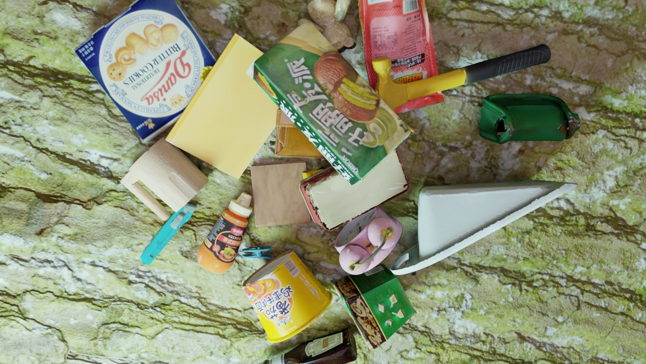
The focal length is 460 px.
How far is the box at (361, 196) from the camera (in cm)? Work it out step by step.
Edge pixels: (308, 210), (402, 165)
Real size across the view ~ 17.2 cm
Size in pixels = sqrt((402 - 308)**2 + (210 - 165)**2) = 104 px
Depth = focal length * real size / size in pixels = 460 * 17.2 / 104 = 76.1 cm
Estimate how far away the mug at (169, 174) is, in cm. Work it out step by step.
Edge pixels: (140, 156), (186, 204)
Real size across the view ~ 11.3 cm
Size in pixels = sqrt((186 - 140)**2 + (204 - 156)**2) = 66 px
Depth = focal length * real size / size in pixels = 460 * 11.3 / 66 = 78.8 cm
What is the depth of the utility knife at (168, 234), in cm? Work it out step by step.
Edge pixels: (192, 203), (141, 262)
Real size across the view ~ 14.0 cm
Size in pixels = sqrt((192 - 141)**2 + (262 - 203)**2) = 78 px
Depth = focal length * real size / size in pixels = 460 * 14.0 / 78 = 82.6 cm
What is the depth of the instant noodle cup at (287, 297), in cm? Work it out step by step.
Edge pixels: (268, 341), (331, 292)
Real size across the view ~ 13.9 cm
Size in pixels = sqrt((331 - 268)**2 + (341 - 292)**2) = 80 px
Depth = focal length * real size / size in pixels = 460 * 13.9 / 80 = 79.9 cm
